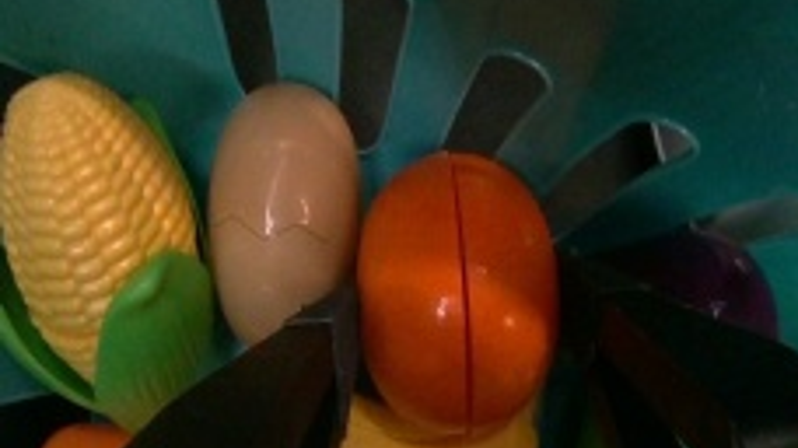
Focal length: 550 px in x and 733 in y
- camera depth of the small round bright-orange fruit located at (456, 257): 0.127 m
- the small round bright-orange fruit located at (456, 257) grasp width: 0.047 m
